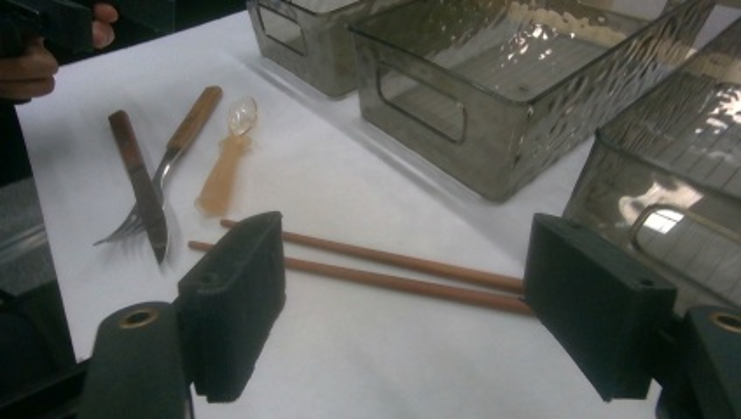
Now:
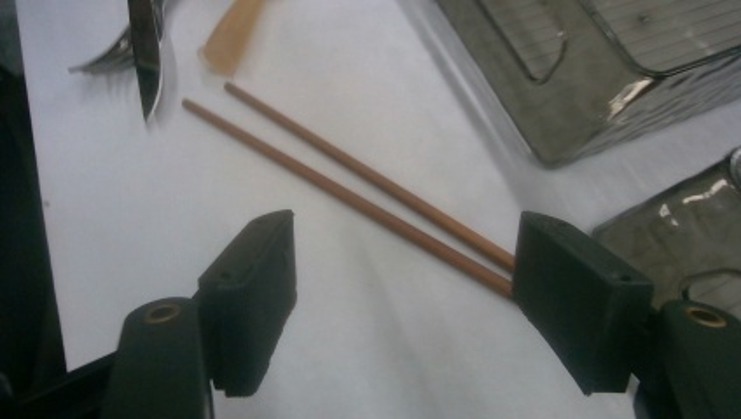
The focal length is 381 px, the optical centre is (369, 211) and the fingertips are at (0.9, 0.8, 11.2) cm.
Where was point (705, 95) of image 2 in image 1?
[583, 115]
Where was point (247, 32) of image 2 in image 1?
[230, 180]
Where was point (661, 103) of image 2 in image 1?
[552, 126]
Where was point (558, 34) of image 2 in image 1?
[457, 106]
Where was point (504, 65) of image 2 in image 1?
[435, 144]
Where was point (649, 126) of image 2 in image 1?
[559, 148]
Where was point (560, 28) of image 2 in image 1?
[456, 102]
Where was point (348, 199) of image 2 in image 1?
[343, 275]
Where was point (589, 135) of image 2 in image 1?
[513, 163]
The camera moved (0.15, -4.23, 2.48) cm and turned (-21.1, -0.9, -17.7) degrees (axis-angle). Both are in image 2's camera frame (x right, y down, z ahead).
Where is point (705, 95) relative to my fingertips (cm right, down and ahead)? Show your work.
Match in image 1: (583, 115)
Lens distortion: small
With the camera's turn undone = (583, 115) rotated by (21.1, 0.9, 17.7) degrees = (668, 32)
Parallax in y = 32 - 95 = -63 px
Pixels from centre = 32 - 211 = -179 px
Depth = (focal length * move down - pixels from centre * move ahead) / parallax = (381 * (-4.23) - (-179) * 2.48) / (-63) = (-1611.63 - (-443.92)) / (-63) = -1167.71 / (-63) = 18.5 cm
Right of the camera ~ 16.5 cm
Down from the camera ~ -5.7 cm
From the fingertips = (right, down, depth) - fingertips = (16.5, -5.7, 18.5) - (0.9, 0.8, 11.2) = (15.6, -6.5, 7.3) cm
Between the fingers? no
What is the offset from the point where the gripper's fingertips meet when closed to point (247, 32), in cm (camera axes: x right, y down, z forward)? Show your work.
Match in image 1: (230, 180)
Lens distortion: small
With the camera's turn undone = (230, 180) rotated by (21.1, 0.9, 17.7) degrees = (261, -17)
Parallax in y = -17 - 32 = -49 px
Pixels from centre = -17 - 211 = -228 px
Depth = (focal length * move down - pixels from centre * move ahead) / parallax = (381 * (-4.23) - (-228) * 2.48) / (-49) = (-1611.63 - (-565.44)) / (-49) = -1046.19 / (-49) = 21.4 cm
Right of the camera = (x - centre x) * depth / focal length = (247 - 369) * 21.4 / 381 = -6.9 cm
Down from the camera = (y - centre y) * depth / focal length = (32 - 211) * 21.4 / 381 = -10.1 cm
From the fingertips = (right, down, depth) - fingertips = (-6.9, -10.1, 21.4) - (0.9, 0.8, 11.2) = (-7.8, -10.9, 10.2) cm
Between the fingers? no
